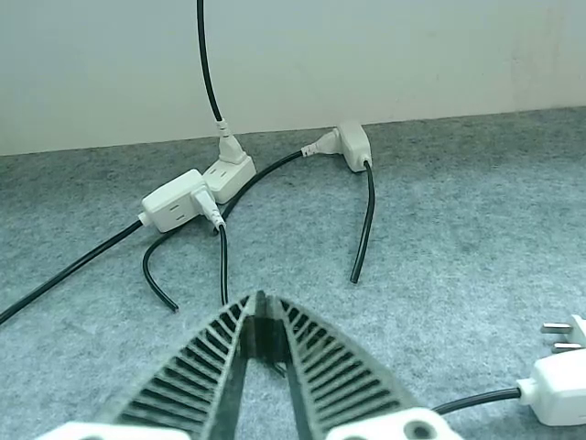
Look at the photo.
Range to pixel 518,198 (millimeters)? No need to be exact.

Pixel 518,198 is at a depth of 314 millimetres.

What's the range from the camera to pixel 19,101 (millimeters)? No need to be exact.

The depth at pixel 19,101 is 421 millimetres.

How much distance separates the camera from pixel 488,107 (millimeters)? No need to be exact.

The camera sees pixel 488,107 at a depth of 423 millimetres.

What's the distance from my viewpoint to pixel 408,168 (millimeters)? No need to be exact.

Relative to the camera, pixel 408,168 sits at a depth of 362 millimetres.

is the camera less than 400 millimetres away from pixel 324,269
Answer yes or no.

yes

What's the camera depth reading for pixel 482,171 (millimeters)? No need to be exact.

Pixel 482,171 is at a depth of 347 millimetres.

Tell me the distance between the camera and pixel 479,139. Answer in millimeters. No need to be exact.

The depth of pixel 479,139 is 387 millimetres.

